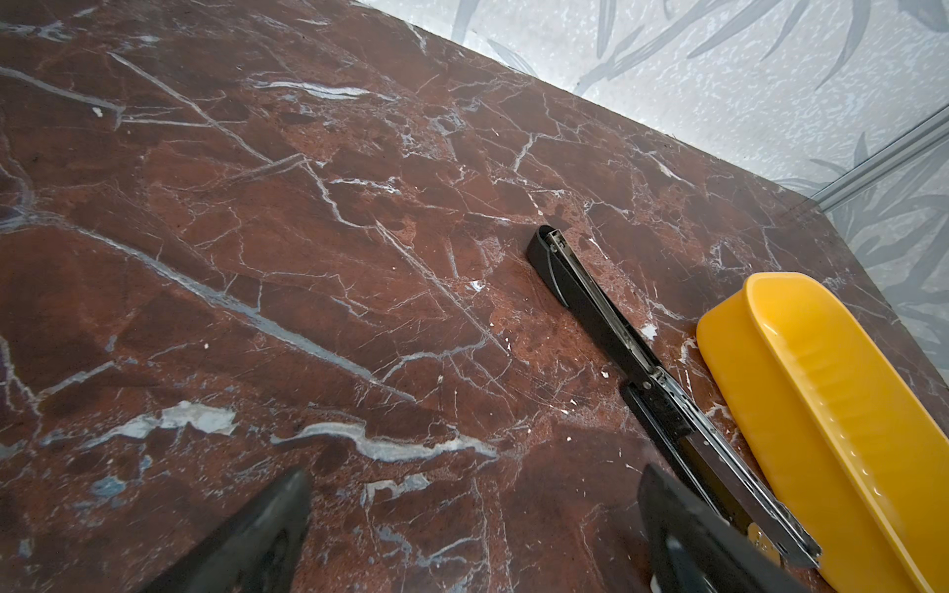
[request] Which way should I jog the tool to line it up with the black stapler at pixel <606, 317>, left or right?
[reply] For the black stapler at pixel <606, 317>, it's right.
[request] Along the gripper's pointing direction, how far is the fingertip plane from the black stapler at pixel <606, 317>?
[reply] 16.6 cm more.
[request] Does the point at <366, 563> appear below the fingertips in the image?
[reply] Yes.
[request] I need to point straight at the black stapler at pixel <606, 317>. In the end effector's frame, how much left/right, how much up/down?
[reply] Go 10.8 cm to the right and 4.6 cm down.
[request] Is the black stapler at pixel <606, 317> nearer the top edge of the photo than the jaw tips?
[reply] Yes.
